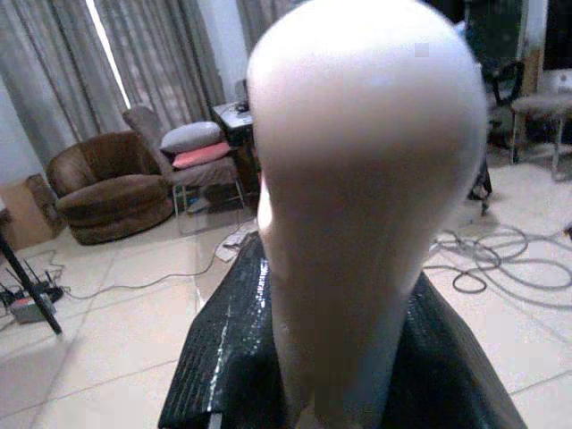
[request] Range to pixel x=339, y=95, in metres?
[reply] 0.045 m
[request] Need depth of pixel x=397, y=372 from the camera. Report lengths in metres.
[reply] 0.061 m
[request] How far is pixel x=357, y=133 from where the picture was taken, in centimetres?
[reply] 4.5 cm
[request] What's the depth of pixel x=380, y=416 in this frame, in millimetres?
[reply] 62 mm
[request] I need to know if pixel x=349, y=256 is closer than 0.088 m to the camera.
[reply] yes
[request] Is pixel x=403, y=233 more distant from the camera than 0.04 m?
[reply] yes
